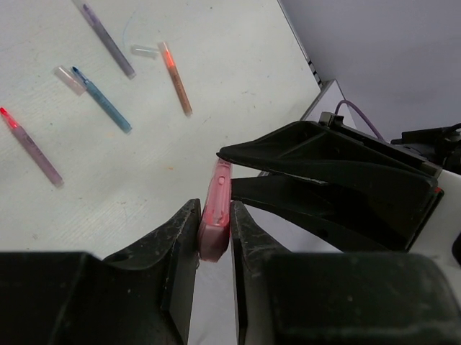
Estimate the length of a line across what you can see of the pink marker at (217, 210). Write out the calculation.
Real size ~ 1.2 cm
Endpoints: (204, 210), (229, 211)
Size in pixels = sqrt((229 - 204)**2 + (211 - 210)**2) = 25 px
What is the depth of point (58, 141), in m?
0.353
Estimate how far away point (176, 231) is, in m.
0.100
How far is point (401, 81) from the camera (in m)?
0.660
